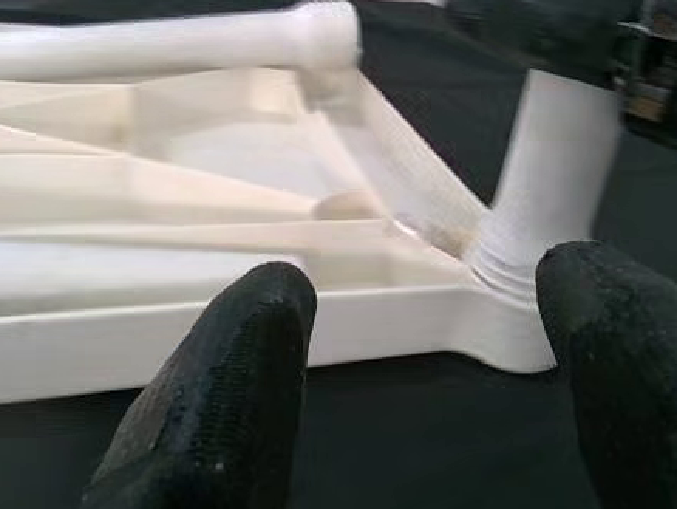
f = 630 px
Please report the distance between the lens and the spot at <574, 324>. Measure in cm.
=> 8.0
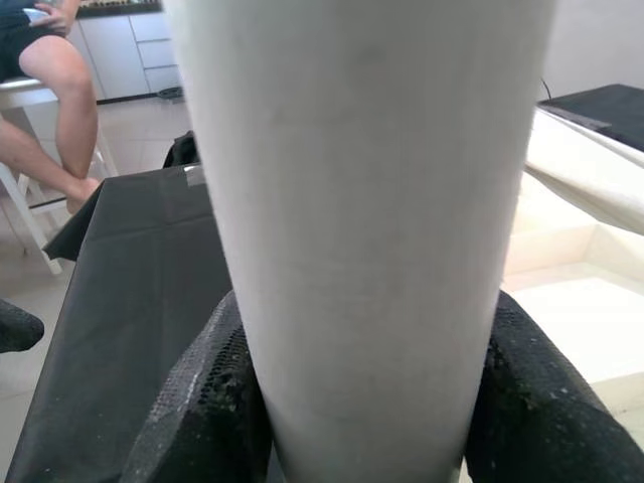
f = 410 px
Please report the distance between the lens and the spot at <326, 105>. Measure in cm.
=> 4.1
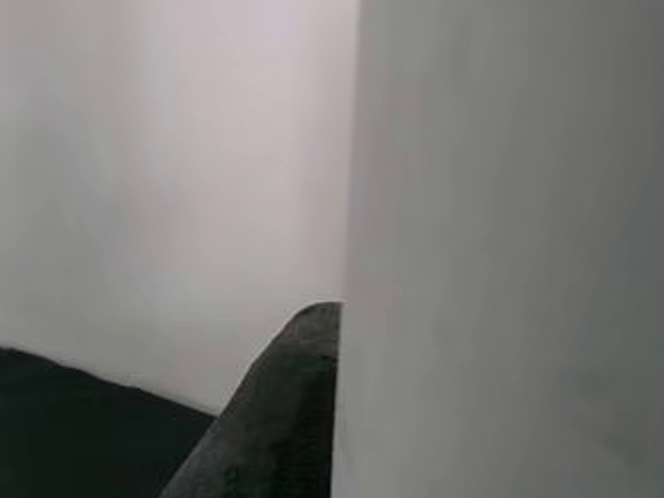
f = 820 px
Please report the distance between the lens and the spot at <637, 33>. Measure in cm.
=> 5.8
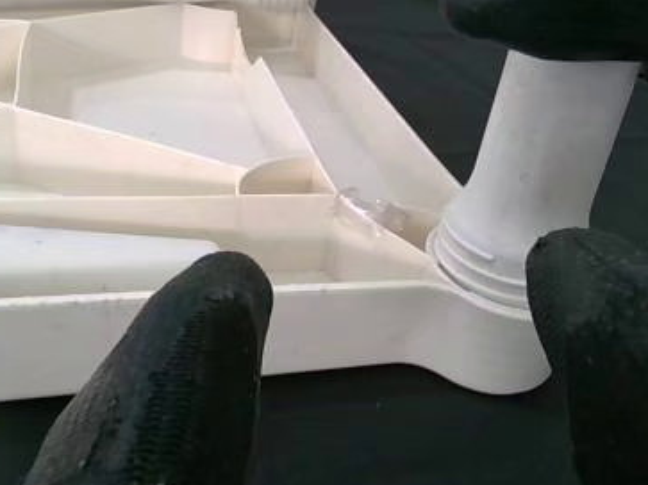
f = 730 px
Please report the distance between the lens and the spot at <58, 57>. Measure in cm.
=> 38.7
